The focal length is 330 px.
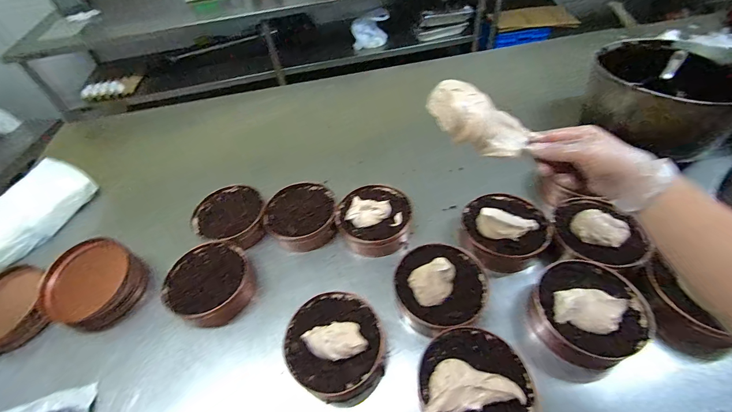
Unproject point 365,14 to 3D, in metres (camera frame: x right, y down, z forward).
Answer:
(-0.002, -1.129, 1.929)

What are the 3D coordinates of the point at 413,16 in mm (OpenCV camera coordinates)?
(292, -1179, 2039)

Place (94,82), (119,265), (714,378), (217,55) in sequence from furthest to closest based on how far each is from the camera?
(217,55), (94,82), (119,265), (714,378)

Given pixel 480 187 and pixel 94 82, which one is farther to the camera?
pixel 94 82

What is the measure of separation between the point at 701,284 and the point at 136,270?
82.0cm

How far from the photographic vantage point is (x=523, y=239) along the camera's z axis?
0.60 meters

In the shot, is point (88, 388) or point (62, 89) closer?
point (88, 388)

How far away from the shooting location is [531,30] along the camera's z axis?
2.25m

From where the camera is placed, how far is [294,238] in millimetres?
666

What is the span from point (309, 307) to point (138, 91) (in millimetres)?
2143

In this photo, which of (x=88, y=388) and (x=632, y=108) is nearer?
(x=88, y=388)

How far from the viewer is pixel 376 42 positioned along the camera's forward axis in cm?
206.0

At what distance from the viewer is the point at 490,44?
7.266 feet

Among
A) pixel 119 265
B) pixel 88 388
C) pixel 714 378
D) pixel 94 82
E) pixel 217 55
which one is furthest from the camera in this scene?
pixel 217 55

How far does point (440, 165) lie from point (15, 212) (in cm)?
97.8

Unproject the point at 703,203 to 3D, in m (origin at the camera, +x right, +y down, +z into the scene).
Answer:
(0.334, -0.002, 0.324)

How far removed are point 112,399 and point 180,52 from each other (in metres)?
2.15

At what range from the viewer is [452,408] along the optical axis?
423 mm

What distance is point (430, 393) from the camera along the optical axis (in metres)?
0.44

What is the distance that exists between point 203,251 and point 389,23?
190.8 centimetres

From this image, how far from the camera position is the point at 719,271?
12.28 inches

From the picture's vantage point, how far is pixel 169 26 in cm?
204.7

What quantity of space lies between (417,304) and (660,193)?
0.34 meters
